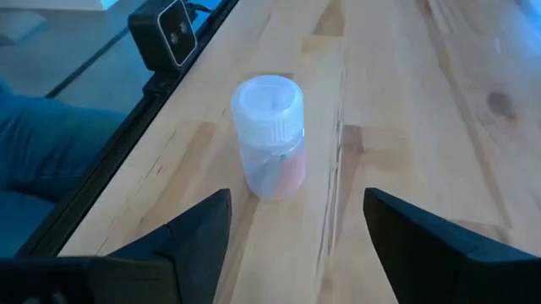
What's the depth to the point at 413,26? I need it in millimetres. Around 280 millimetres.
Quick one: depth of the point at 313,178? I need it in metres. 0.163 metres from the camera.
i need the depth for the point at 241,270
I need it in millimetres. Approximately 130 millimetres.
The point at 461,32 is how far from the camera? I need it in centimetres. Roughly 26.7 centimetres from the viewpoint.
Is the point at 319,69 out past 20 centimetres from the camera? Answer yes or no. yes
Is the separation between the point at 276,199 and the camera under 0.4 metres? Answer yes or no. yes
